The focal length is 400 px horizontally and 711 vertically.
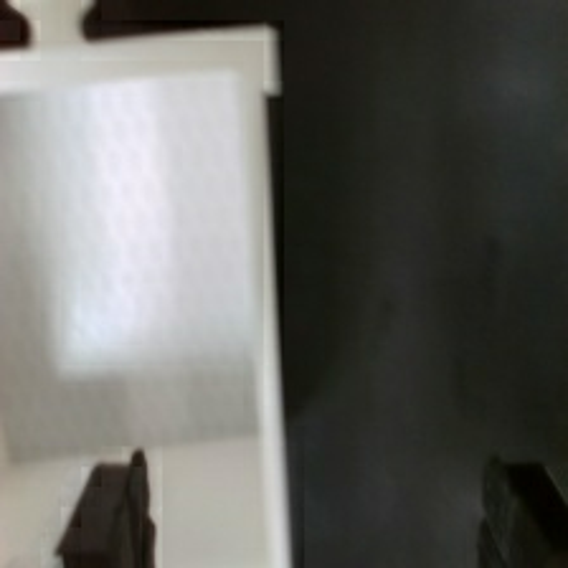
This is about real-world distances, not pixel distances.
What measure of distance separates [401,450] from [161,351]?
9.4 centimetres

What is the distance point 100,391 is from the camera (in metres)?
0.153

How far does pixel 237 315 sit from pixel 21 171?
0.079 metres

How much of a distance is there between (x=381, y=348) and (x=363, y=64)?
57mm

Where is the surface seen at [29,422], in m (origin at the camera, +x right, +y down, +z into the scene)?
(-0.100, 0.031, 0.155)

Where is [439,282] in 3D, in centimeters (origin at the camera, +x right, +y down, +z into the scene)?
(5.4, 0.1, 14.2)

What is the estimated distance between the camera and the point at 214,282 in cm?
14.6

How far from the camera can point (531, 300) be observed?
0.145 meters

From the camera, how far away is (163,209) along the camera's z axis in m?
0.141

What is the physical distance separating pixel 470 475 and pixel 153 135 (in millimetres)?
138

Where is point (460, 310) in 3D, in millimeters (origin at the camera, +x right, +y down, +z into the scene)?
(62, 6, 144)

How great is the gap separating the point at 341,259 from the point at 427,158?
1.35 inches

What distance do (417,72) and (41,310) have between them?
140mm

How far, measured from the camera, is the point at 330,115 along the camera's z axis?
5.22 inches

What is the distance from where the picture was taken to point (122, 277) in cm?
14.6

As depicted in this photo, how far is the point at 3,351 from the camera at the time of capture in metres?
0.149

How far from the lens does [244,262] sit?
145 mm

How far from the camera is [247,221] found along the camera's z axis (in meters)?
0.143
